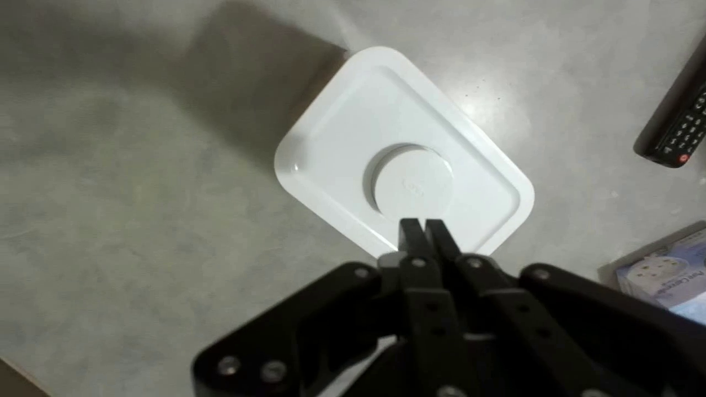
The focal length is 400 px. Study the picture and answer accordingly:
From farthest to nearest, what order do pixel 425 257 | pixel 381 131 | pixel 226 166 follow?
pixel 226 166, pixel 381 131, pixel 425 257

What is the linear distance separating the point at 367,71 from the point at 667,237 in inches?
19.39

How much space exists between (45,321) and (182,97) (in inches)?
11.81

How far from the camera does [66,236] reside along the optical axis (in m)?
0.410

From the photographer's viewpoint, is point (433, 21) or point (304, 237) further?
point (304, 237)

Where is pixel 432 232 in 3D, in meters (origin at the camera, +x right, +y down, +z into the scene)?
(0.031, 0.012, 0.159)

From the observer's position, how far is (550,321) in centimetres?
9.3

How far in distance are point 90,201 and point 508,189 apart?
0.385m

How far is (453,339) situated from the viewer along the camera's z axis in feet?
0.283

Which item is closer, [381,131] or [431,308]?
[431,308]

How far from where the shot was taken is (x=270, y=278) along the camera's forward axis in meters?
0.460

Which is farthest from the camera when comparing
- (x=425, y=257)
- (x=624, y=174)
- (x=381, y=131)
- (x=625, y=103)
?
(x=624, y=174)

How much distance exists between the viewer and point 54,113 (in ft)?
1.194

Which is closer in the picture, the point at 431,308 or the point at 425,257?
the point at 431,308

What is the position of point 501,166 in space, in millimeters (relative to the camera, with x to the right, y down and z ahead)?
(94, -22, 259)

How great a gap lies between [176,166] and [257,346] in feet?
1.145

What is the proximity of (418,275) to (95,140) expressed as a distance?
1.229 ft

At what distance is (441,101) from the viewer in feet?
0.780

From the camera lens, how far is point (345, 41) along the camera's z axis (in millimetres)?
371

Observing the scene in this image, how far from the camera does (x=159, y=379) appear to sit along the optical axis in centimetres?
49.5

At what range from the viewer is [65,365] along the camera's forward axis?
0.470 m

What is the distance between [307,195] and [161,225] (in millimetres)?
241

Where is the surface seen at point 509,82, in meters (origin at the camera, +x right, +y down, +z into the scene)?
(0.155, -0.119, 0.406)
